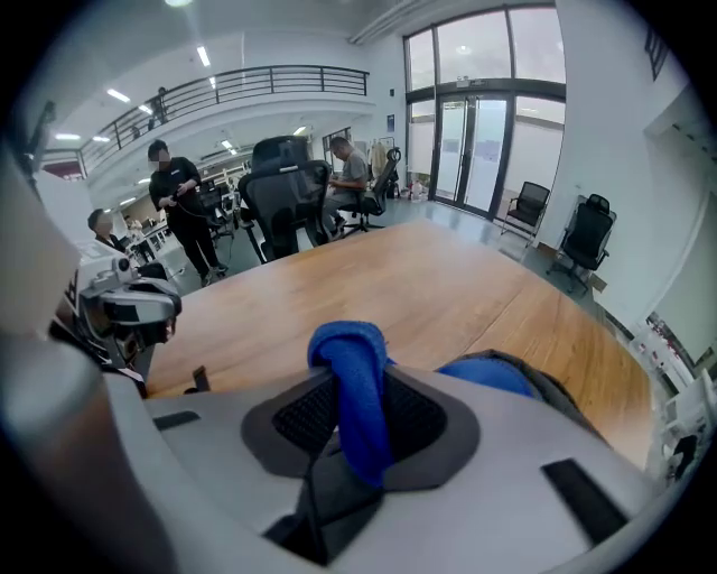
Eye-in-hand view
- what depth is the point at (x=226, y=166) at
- 361.0 centimeters.
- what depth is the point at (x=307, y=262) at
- 46.4 centimeters.
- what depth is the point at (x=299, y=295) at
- 36.5 centimeters.
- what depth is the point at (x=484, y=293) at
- 33.6 centimeters.
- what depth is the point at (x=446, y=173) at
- 324.7 centimeters.
